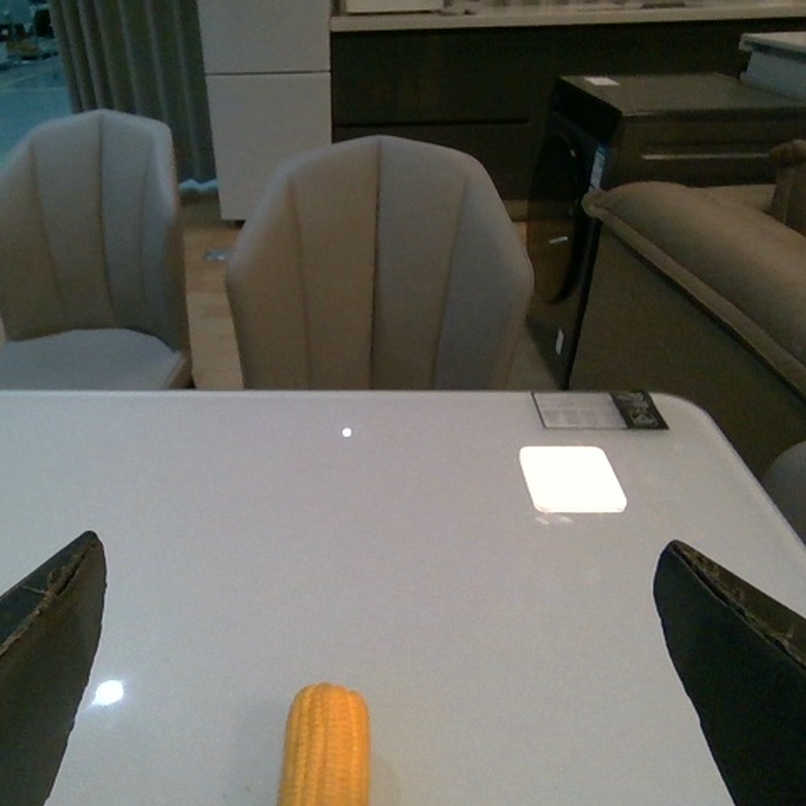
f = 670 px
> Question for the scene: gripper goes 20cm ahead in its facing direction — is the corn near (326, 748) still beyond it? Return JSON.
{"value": false}
